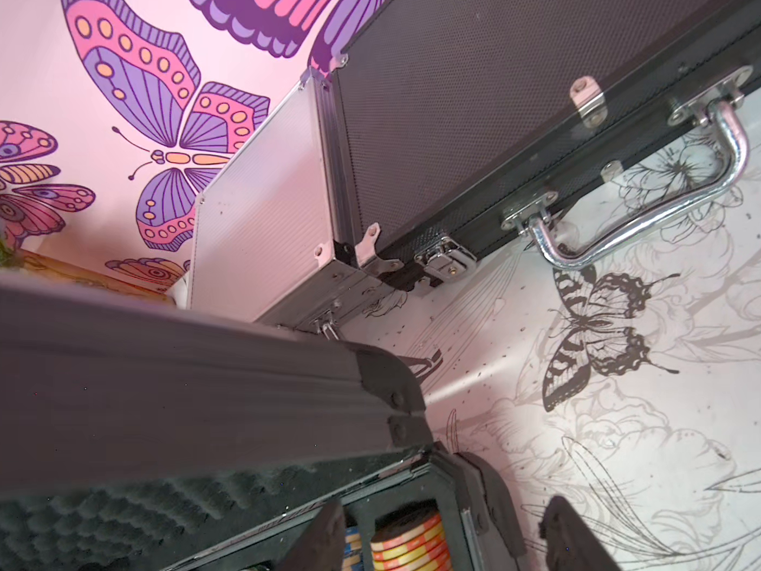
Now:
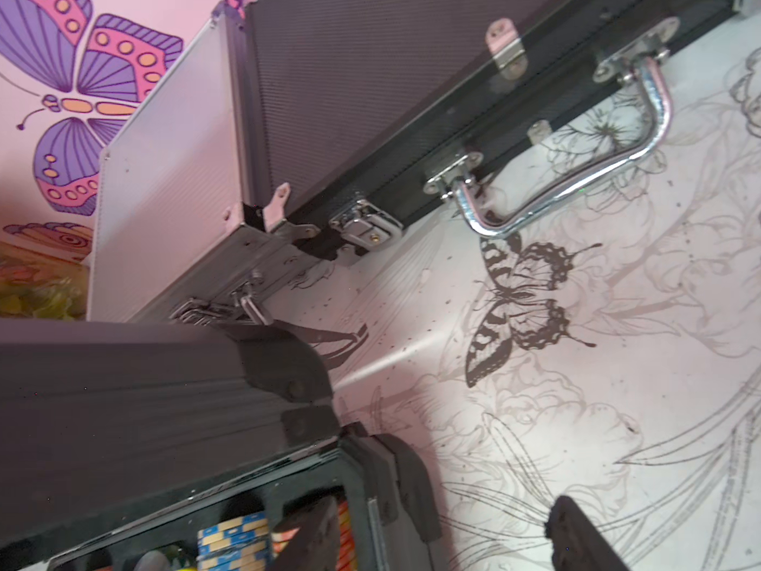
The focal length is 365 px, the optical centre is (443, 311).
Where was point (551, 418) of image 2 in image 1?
[635, 443]
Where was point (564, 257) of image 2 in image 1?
[641, 286]
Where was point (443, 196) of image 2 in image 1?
[520, 232]
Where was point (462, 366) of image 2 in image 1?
[539, 391]
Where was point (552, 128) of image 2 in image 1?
[624, 167]
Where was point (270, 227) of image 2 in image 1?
[361, 262]
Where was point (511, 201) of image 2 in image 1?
[583, 235]
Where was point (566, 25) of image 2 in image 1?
[646, 79]
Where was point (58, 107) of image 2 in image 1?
[162, 160]
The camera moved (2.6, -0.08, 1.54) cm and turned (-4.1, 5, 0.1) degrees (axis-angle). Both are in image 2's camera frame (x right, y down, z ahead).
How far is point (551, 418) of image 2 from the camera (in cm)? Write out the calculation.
Same point in image 1: (635, 443)
Lens distortion: small, but non-square pixels can throw off triangulation
Depth by eye ≈ 17.2 cm
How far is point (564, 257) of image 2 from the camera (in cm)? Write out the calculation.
Same point in image 1: (641, 286)
Lens distortion: small
With the camera's turn undone = (641, 286) rotated by (4.1, -5, -0.1) degrees = (603, 261)
Disparity in x = 603 − 564 = 39 px
Pixels from centre = 603 − 443 = 160 px
Depth = (focal length × move right − pixels from centre × move ahead) / disparity = (365 × 2.6 − 160 × 1.54) / 39 = (949 − 246.4) / 39 = 702.6 / 39 = 18.0 cm
